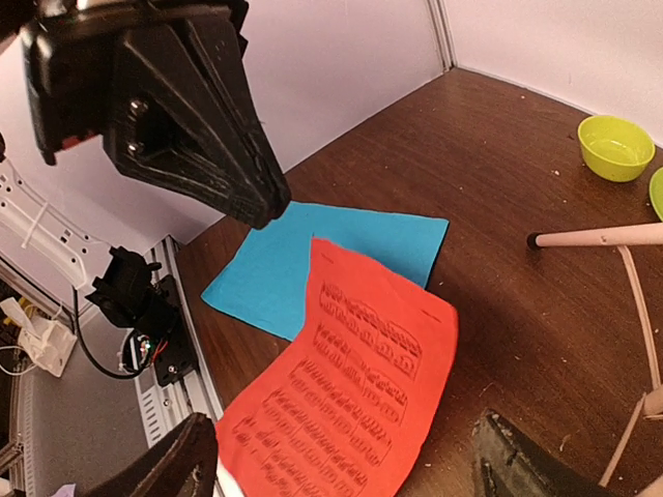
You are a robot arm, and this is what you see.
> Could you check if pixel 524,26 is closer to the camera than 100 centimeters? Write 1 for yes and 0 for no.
1
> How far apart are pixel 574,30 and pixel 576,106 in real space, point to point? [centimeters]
13.6 centimeters
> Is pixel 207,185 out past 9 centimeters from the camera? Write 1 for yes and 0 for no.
1
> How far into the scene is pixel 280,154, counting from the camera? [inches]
26.4 inches
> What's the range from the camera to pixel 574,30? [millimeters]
405 millimeters
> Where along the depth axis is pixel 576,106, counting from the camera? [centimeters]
48.4 centimeters
